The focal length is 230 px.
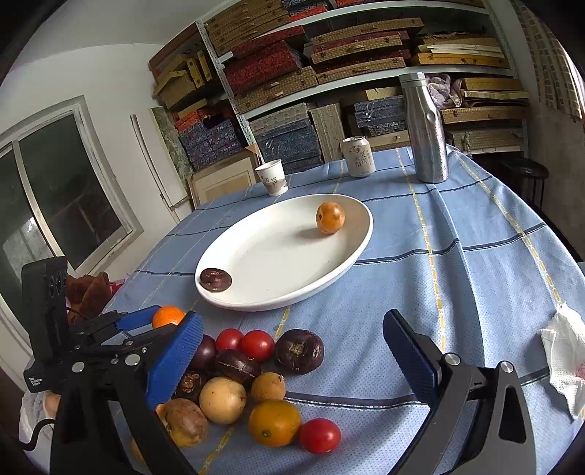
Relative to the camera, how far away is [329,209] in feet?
1.00

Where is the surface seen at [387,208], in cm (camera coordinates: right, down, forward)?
(14.9, -6.4, 33.4)

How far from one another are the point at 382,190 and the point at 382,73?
1044mm

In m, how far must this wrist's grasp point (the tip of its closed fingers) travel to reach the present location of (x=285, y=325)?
0.10

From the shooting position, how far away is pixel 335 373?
0.526ft

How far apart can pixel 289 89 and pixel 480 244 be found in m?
1.30

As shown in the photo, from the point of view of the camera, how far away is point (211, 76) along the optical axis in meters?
1.16

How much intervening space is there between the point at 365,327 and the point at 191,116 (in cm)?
185.5

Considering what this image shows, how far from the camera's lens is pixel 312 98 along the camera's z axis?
1219 millimetres

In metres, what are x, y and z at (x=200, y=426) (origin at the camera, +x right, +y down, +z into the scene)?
(-0.072, 0.138, 0.123)

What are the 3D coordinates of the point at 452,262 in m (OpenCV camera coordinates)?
(0.166, 0.014, 0.193)

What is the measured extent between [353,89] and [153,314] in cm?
150.9

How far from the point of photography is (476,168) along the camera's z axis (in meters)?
0.31

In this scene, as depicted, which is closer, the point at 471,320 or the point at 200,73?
the point at 471,320

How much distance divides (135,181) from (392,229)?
1595 millimetres

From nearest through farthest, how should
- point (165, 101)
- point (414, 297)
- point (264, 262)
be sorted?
point (414, 297) → point (264, 262) → point (165, 101)

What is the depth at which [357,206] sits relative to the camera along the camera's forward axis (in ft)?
1.01

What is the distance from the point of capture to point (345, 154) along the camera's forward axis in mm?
470

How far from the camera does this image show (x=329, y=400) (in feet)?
0.46

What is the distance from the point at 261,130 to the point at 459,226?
1387 mm

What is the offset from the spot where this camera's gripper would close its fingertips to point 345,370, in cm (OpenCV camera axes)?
(4.0, 6.1, 3.0)

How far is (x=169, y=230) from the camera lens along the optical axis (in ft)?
4.82

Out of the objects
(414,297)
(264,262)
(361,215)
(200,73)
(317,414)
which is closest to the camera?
(317,414)

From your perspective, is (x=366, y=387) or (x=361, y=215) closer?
(x=366, y=387)

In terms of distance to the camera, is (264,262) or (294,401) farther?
(264,262)

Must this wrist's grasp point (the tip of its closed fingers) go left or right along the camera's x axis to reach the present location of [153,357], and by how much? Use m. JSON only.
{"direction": "left", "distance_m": 0.055}

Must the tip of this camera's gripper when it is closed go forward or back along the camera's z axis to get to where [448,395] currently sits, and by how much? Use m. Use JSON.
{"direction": "back", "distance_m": 0.084}
